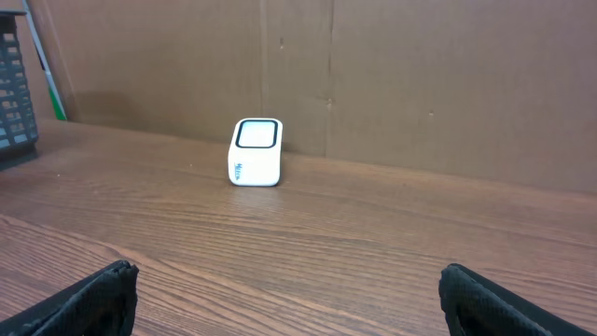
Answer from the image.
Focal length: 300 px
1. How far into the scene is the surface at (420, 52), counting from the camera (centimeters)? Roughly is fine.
52 cm
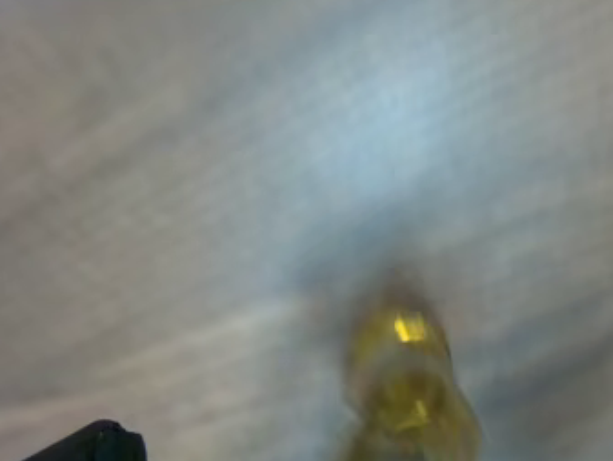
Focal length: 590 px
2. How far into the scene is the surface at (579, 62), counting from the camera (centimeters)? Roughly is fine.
26 cm
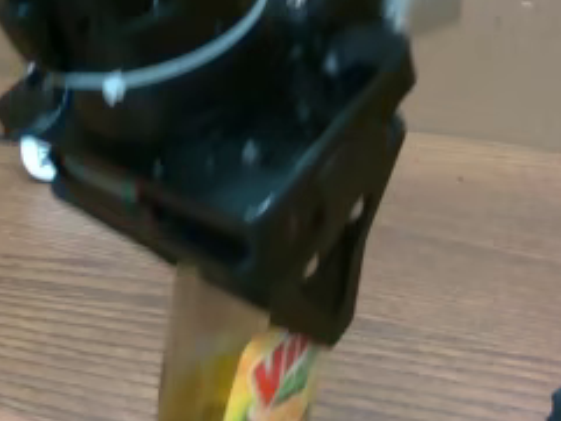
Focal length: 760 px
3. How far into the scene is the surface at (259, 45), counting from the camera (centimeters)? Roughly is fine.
17 cm
